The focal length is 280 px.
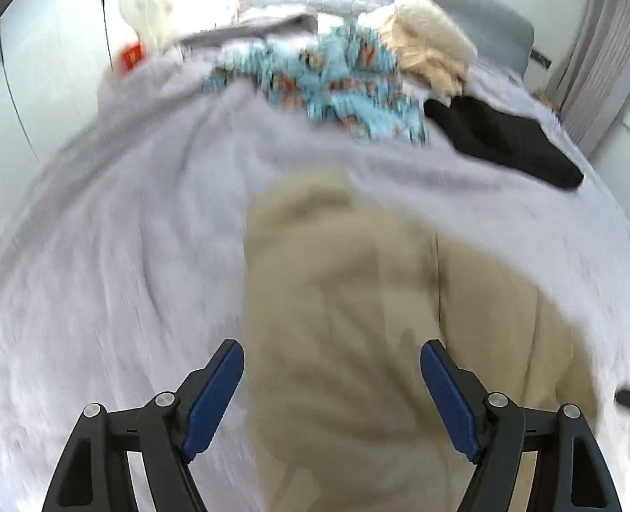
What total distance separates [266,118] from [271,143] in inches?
3.64

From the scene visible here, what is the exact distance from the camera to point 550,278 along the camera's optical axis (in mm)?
325

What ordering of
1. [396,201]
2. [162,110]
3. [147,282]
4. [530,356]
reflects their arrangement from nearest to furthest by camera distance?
[530,356] → [147,282] → [396,201] → [162,110]

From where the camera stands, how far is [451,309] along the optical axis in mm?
167

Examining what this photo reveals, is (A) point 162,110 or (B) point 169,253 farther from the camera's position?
(A) point 162,110

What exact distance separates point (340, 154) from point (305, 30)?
3.017ft

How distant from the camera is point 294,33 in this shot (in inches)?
34.08

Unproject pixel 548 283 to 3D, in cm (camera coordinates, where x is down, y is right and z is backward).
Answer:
(3.7, 36.2, -31.8)

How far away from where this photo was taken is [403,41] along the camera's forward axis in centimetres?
69.9

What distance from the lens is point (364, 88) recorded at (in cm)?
53.7

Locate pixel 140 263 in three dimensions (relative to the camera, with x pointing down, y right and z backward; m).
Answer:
(0.006, -0.195, -0.268)

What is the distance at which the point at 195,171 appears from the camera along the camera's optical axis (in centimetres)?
37.5

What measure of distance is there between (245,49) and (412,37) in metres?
0.562

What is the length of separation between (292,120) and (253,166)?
143 mm

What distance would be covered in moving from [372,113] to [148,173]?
0.395 meters

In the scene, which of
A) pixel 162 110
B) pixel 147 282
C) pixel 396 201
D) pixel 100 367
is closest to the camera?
pixel 100 367

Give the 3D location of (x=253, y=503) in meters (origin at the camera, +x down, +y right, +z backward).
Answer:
(0.195, -0.053, -0.153)

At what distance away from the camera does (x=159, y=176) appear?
1.121ft

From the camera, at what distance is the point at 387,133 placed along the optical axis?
0.462 metres

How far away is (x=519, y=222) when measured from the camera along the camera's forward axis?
38.7 centimetres

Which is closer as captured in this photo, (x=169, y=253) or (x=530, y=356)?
(x=530, y=356)

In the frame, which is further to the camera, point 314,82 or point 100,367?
point 314,82

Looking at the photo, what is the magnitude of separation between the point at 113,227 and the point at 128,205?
0.036m
